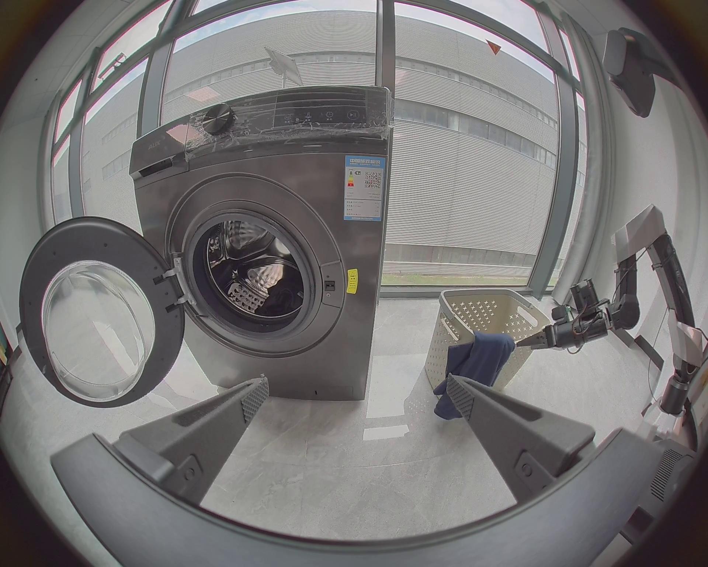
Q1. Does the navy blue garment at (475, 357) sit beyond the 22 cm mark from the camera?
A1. yes

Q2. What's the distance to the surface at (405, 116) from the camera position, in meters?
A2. Looks like 0.819 m.

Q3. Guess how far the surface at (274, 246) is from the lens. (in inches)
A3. That's 24.8 in.

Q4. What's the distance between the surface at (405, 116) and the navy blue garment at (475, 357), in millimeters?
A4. It comes to 1170 mm.

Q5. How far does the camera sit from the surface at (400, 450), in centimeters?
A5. Approximately 45.1 cm.

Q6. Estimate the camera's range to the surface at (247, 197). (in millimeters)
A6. I'd say 309 mm.

